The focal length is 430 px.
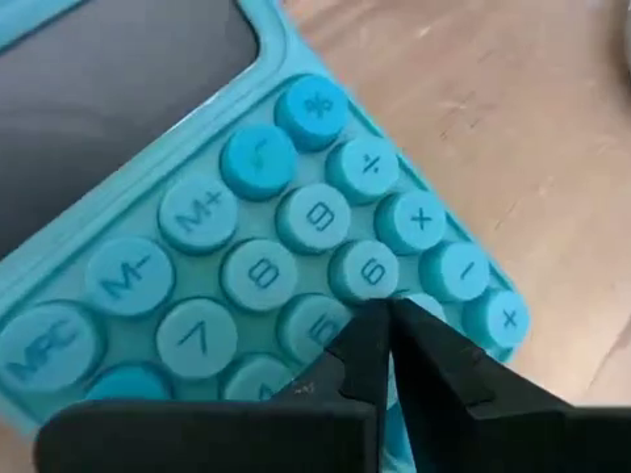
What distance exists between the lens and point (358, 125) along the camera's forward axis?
0.409ft

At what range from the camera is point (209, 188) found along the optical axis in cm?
10.4

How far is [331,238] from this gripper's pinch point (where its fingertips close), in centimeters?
2.3

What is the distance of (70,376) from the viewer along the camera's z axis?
92 mm

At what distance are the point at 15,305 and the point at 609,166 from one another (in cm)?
23.9

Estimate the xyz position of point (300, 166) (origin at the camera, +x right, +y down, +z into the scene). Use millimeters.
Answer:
(-4, -19, 118)

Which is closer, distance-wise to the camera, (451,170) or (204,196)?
(204,196)

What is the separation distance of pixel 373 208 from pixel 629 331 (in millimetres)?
159

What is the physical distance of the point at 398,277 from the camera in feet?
0.392

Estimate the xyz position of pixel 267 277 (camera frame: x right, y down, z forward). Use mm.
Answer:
(-12, 10, 106)

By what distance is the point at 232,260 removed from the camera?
0.104 metres

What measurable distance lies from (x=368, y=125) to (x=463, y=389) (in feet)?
0.282

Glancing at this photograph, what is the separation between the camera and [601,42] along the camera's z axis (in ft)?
0.684

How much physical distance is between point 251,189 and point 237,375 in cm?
4.5

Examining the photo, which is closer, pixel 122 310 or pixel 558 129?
pixel 122 310

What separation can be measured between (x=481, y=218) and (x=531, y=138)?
0.048 meters

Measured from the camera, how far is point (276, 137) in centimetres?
11.0

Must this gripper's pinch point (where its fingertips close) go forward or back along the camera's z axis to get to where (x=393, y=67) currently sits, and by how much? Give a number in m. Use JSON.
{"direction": "forward", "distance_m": 0.051}

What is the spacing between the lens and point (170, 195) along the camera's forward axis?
3.98 inches

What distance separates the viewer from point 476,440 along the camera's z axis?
0.159ft

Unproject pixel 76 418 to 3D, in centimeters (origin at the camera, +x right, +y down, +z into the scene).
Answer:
(-2.0, 1.5, 3.6)

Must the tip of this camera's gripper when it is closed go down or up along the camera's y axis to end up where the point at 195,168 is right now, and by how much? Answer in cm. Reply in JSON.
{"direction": "up", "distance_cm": 3.7}

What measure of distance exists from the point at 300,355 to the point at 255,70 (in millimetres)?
76

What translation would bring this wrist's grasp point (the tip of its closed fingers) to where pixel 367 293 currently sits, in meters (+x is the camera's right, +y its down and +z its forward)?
(-0.002, -0.005, 0.003)

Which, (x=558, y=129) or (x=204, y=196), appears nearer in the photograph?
(x=204, y=196)
